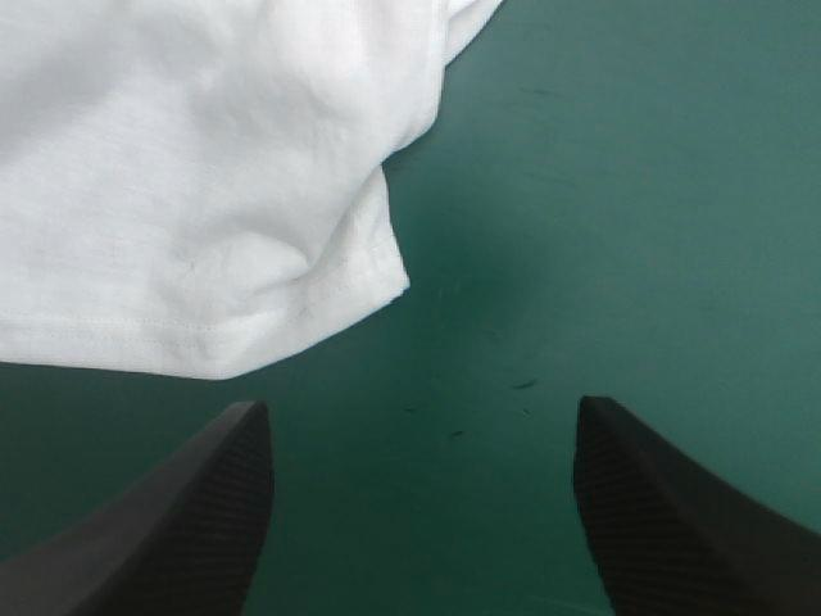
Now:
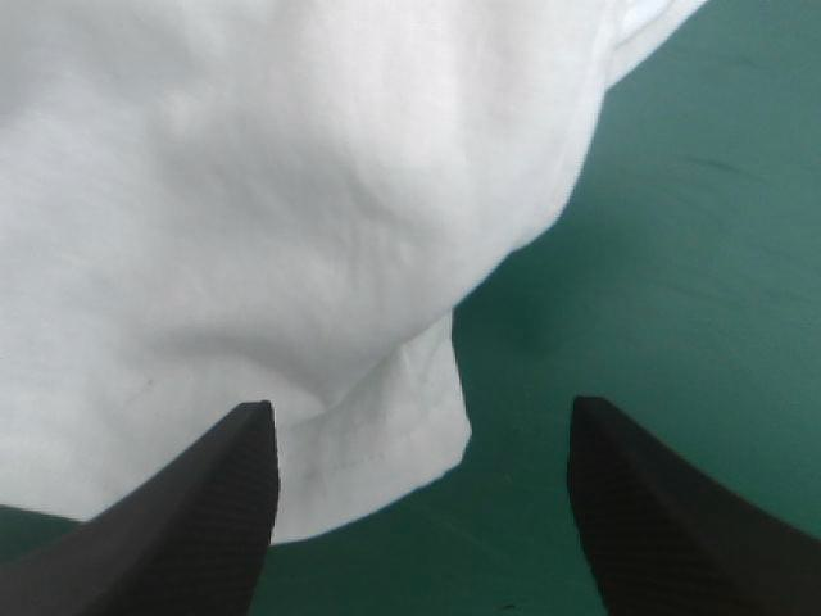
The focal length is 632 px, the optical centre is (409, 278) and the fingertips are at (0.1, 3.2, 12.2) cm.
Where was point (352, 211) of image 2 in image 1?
[311, 114]
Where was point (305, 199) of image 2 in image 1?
[283, 113]
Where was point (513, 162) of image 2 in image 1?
[398, 72]
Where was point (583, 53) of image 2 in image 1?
[425, 8]
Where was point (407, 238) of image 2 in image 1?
[343, 124]
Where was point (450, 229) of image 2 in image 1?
[366, 114]
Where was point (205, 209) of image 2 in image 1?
[224, 139]
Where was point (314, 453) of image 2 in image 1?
[304, 298]
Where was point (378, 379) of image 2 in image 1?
[340, 237]
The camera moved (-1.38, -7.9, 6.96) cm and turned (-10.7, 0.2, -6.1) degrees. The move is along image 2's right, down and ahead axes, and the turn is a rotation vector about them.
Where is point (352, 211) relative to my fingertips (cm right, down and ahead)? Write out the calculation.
In image 1: (311, 114)
Lens distortion: small
Corrected for the turn = (311, 114) rotated by (10.7, -0.2, 6.1) degrees = (328, -31)
Parallax in y = -31 − 211 = -242 px
Pixels from centre = -31 − 278 = -309 px
Depth = (focal length × move down − pixels from centre × move ahead) ÷ parallax = (632 × (-7.9) − (-309) × 6.96) ÷ (-242) = (-4992.8 − (-2150.64)) ÷ (-242) = -2842.16 ÷ (-242) = 11.7 cm
Right of the camera = (x − centre x) × depth ÷ focal length = (352 − 409) × 11.7 ÷ 632 = -1.1 cm
Down from the camera = (y − centre y) × depth ÷ focal length = (211 − 278) × 11.7 ÷ 632 = -1.2 cm
Offset = (right, down, depth) − fingertips = (-1.1, -1.2, 11.7) − (0.1, 3.2, 12.2) = (-1.2, -4.4, -0.5) cm
If I closed now, would that point be between the fingertips? no
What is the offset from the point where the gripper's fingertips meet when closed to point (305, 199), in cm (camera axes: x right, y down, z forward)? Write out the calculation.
In image 1: (283, 113)
Lens distortion: small
Corrected for the turn = (283, 113) rotated by (10.7, -0.2, 6.1) degrees = (298, -35)
Parallax in y = -35 − 199 = -234 px
Pixels from centre = -35 − 278 = -313 px
Depth = (focal length × move down − pixels from centre × move ahead) ÷ parallax = (632 × (-7.9) − (-313) × 6.96) ÷ (-234) = (-4992.8 − (-2178.48)) ÷ (-234) = -2814.32 ÷ (-234) = 12.0 cm
Right of the camera = (x − centre x) × depth ÷ focal length = (305 − 409) × 12.0 ÷ 632 = -2.0 cm
Down from the camera = (y − centre y) × depth ÷ focal length = (199 − 278) × 12.0 ÷ 632 = -1.5 cm
Offset = (right, down, depth) − fingertips = (-2.0, -1.5, 12.0) − (0.1, 3.2, 12.2) = (-2.1, -4.7, -0.2) cm
If I closed now, would that point be between the fingertips? no
